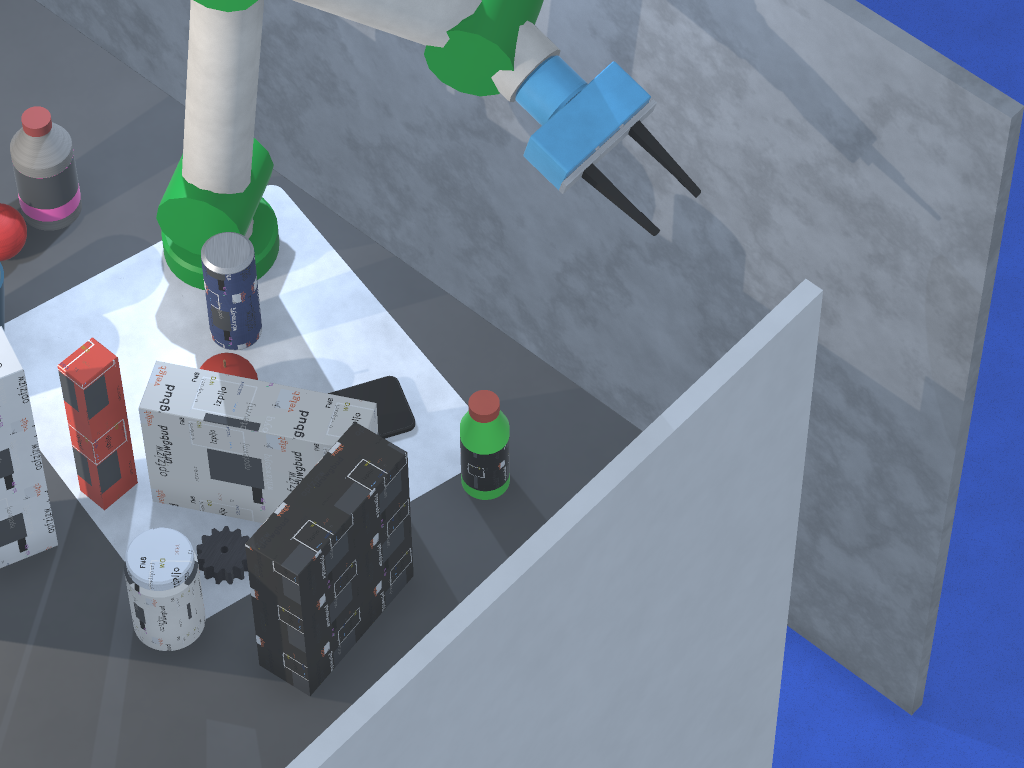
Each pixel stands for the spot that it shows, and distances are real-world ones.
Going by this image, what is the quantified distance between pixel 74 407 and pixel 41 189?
0.36 meters

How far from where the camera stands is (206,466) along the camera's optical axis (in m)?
3.42

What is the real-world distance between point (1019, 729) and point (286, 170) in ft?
3.70

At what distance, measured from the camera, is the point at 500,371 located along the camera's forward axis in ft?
11.75

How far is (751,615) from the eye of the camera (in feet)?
11.50

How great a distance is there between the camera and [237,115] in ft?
11.32

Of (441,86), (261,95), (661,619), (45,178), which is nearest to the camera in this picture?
(661,619)

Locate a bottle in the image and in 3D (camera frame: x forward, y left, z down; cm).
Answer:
[485,447], at (341.6, 2.6, 6.1)

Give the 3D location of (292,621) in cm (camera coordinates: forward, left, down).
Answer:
(326.2, 20.2, 21.9)

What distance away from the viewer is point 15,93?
3.80 meters

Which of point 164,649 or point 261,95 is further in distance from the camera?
point 261,95

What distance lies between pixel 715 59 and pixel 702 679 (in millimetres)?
624

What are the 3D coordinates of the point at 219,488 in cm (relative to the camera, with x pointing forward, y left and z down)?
(344.1, 28.4, 10.2)

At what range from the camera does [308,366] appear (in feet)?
11.77

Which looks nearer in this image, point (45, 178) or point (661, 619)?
point (661, 619)

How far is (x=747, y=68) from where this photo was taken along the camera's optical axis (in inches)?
139.44

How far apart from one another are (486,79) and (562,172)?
12.4 centimetres

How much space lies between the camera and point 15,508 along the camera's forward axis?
11.093 ft
